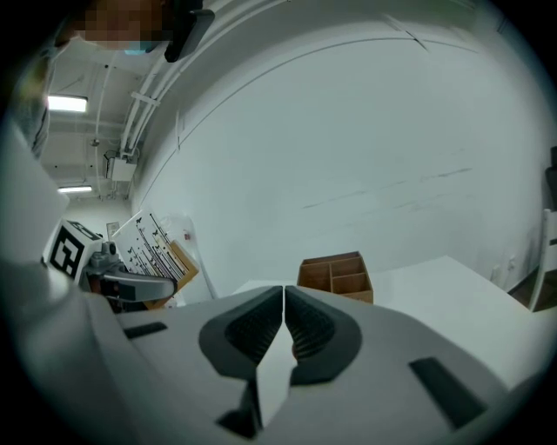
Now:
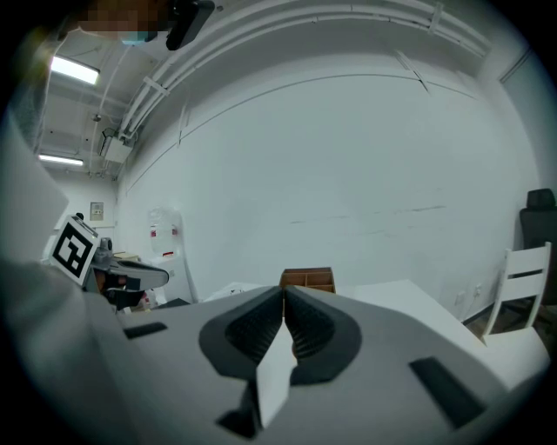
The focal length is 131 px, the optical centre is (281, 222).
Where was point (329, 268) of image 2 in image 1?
[356, 253]
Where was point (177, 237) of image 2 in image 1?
[191, 242]
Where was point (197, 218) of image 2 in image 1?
[207, 219]
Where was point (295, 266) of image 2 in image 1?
[316, 256]
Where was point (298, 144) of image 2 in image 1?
[299, 121]
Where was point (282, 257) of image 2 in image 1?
[300, 247]
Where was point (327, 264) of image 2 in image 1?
[353, 249]
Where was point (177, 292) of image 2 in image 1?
[196, 296]
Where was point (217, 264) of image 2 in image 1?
[233, 263]
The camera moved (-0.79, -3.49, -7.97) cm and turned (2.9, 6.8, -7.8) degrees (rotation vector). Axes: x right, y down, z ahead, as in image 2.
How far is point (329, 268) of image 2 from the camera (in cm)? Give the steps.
Match in image 1: (356, 253)
Lens distortion: too large to triangulate
Depth: about 46.7 cm
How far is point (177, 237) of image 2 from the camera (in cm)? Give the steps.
Match in image 1: (191, 242)
Lens distortion: too large to triangulate
Depth: about 106.6 cm
